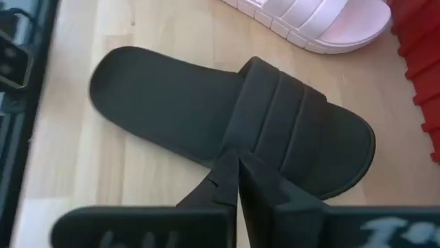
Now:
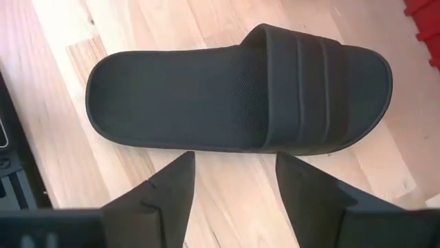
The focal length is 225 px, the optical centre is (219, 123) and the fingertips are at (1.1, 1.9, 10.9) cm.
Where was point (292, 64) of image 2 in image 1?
[266, 95]
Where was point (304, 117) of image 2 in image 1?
[261, 145]
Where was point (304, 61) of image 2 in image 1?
[279, 97]
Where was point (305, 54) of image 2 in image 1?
[282, 91]
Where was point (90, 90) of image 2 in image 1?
[98, 67]
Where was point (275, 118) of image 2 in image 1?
[231, 133]
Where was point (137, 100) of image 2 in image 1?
[131, 87]
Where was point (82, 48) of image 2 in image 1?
[116, 40]
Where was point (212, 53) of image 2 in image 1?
[210, 71]
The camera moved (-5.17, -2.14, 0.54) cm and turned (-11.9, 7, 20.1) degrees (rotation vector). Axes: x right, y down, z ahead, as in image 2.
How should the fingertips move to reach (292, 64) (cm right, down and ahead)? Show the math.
In image 1: (266, 95)
Lens distortion: small
With the camera's turn undone = (266, 95) rotated by (11.9, -7, -20.1) degrees = (219, 37)
Parallax in x = 219 − 292 = -73 px
Pixels from centre = 219 − 219 = 0 px
Depth = (focal length × move right − pixels from centre × move ahead) / parallax = (225 × (-5.17) − 0 × 0.54) / (-73) = (-1163.25 − 0) / (-73) = -1163.25 / (-73) = 15.9 cm
Right of the camera = (x − centre x) × depth / focal length = (292 − 219) × 15.9 / 225 = 5.2 cm
Down from the camera = (y − centre y) × depth / focal length = (64 − 123) × 15.9 / 225 = -4.2 cm
Offset = (right, down, depth) − fingertips = (5.2, -4.2, 15.9) − (1.1, 1.9, 10.9) = (4.1, -6.1, 5.0) cm
Between the fingers? no
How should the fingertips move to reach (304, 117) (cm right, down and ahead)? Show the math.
In image 1: (261, 145)
Lens distortion: small
With the camera's turn undone = (261, 145) rotated by (11.9, -7, -20.1) degrees = (231, 88)
Parallax in x = 231 − 304 = -73 px
Pixels from centre = 231 − 219 = 12 px
Depth = (focal length × move right − pixels from centre × move ahead) / parallax = (225 × (-5.17) − 12 × 0.54) / (-73) = (-1163.25 − 6.48) / (-73) = -1169.73 / (-73) = 16.0 cm
Right of the camera = (x − centre x) × depth / focal length = (304 − 219) × 16.0 / 225 = 6.0 cm
Down from the camera = (y − centre y) × depth / focal length = (117 − 123) × 16.0 / 225 = -0.4 cm
Offset = (right, down, depth) − fingertips = (6.0, -0.4, 16.0) − (1.1, 1.9, 10.9) = (4.9, -2.3, 5.1) cm
Between the fingers? no
